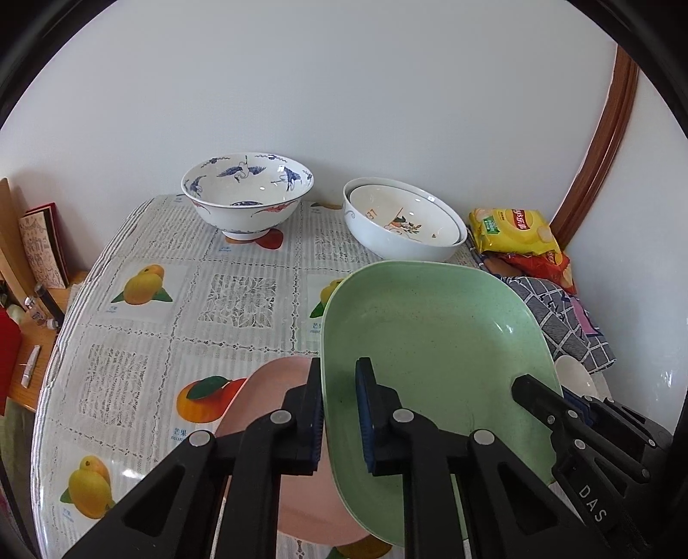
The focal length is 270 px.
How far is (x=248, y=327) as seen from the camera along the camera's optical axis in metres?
0.255

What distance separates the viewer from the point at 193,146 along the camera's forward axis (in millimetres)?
341

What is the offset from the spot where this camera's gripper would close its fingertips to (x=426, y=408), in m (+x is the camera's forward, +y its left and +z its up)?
(0.002, -0.048, -0.025)

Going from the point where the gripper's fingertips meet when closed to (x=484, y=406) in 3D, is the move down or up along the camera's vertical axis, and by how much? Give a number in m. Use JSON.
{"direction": "down", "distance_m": 0.030}

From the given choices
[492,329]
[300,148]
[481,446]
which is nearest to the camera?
[481,446]

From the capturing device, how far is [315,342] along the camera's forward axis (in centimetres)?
26.3

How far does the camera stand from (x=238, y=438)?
7.2 cm

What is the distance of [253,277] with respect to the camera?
302mm

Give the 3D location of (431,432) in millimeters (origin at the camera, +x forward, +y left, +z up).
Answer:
(69, -27, -40)

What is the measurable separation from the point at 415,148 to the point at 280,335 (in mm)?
391

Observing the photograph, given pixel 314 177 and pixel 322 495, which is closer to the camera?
pixel 322 495

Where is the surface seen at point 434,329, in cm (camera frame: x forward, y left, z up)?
(15.8, -6.0, -1.9)

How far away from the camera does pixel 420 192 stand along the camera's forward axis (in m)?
0.431

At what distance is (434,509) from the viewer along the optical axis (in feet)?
0.140

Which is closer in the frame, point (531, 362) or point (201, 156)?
point (531, 362)

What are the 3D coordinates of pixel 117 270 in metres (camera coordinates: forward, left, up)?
(0.257, 0.293, 0.039)

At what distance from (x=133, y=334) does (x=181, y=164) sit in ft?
1.031

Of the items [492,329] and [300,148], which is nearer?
[492,329]

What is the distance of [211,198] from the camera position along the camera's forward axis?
340 millimetres

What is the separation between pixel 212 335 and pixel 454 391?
21.9 cm

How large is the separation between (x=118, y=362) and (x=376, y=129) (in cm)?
48.4

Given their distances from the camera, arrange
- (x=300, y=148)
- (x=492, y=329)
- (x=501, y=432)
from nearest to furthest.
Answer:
(x=501, y=432) → (x=492, y=329) → (x=300, y=148)

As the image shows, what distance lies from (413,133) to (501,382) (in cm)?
42.0

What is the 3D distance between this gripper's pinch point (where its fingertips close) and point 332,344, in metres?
0.013

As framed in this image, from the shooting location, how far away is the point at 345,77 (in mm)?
303

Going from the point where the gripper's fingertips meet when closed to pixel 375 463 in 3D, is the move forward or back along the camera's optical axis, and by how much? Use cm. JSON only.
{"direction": "back", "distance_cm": 6.5}

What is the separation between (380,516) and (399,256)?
0.959 ft
